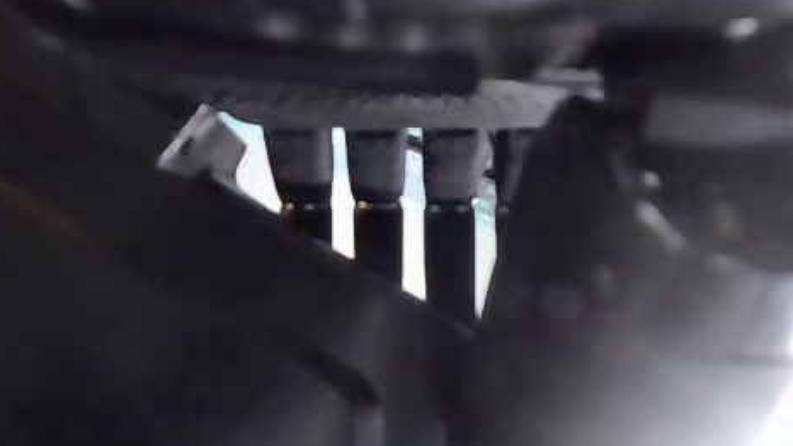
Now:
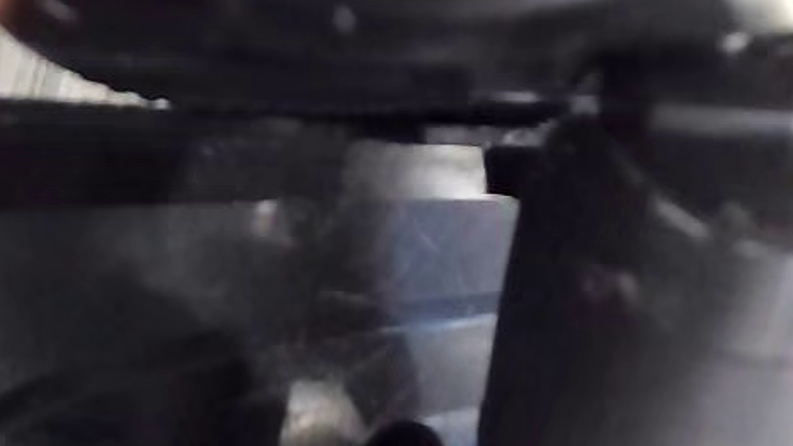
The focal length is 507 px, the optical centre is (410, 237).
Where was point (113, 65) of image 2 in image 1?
on the gripper
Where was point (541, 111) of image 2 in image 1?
on the gripper
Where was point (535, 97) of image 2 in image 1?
on the gripper
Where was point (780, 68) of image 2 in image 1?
on the gripper
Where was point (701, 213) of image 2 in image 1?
on the gripper
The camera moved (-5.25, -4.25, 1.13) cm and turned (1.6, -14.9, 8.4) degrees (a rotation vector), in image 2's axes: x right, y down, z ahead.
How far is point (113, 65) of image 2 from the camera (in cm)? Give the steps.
In image 1: it moves with the camera, so can't triangulate
Depth by eye: about 5.4 cm
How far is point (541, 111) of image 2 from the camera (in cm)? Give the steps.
In image 1: it moves with the camera, so can't triangulate
Depth by eye: about 5.6 cm
